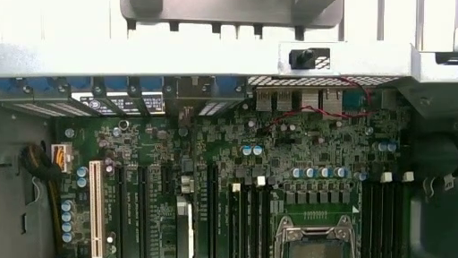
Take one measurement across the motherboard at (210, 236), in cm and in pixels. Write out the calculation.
True span: about 27.0 cm
Opposite edges: (67, 253), (363, 219)
Apparent span = sqrt((363 - 67)^2 + (253 - 219)^2) = 298 px
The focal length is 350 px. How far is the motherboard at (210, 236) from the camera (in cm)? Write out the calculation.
Depth = focal length * true span / apparent span = 350 * 27.0 / 298 = 31.7 cm
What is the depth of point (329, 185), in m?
0.320
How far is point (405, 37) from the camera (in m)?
0.339
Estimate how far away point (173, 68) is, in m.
0.163
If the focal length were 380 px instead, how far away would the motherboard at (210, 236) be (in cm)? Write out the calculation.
Depth = focal length * true span / apparent span = 380 * 27.0 / 298 = 34.4 cm
